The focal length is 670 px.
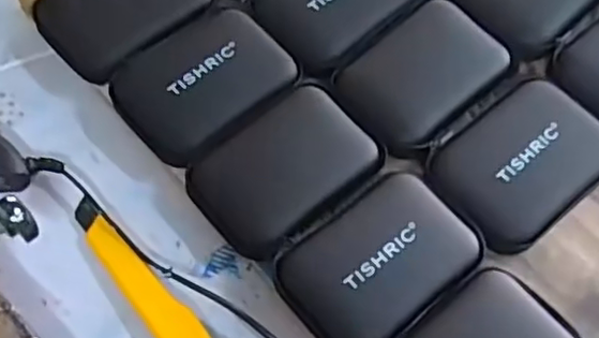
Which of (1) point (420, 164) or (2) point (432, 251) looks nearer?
(2) point (432, 251)

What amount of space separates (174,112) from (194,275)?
12.2cm

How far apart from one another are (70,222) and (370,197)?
8.77 inches

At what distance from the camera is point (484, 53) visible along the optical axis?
547 millimetres

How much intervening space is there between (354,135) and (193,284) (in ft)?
0.533

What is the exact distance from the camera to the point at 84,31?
21.23 inches

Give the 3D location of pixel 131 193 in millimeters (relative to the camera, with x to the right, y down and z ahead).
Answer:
(-128, 20, 499)

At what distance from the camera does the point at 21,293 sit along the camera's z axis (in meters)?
0.454

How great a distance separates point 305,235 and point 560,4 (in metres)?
0.292

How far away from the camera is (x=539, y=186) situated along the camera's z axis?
0.491m

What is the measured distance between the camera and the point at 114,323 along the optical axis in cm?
45.3

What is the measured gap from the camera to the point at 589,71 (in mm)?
542

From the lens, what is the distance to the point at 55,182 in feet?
1.648

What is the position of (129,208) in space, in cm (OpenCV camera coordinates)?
(-12.8, 3.1, 49.2)

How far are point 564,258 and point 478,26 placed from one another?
19.6 cm

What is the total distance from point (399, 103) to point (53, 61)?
28.6 centimetres

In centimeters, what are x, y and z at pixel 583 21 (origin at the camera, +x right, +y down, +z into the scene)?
(22.5, -11.4, 56.9)

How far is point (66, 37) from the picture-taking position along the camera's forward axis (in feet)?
1.760

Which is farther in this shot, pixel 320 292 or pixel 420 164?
pixel 420 164

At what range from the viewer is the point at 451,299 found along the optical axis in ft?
1.457
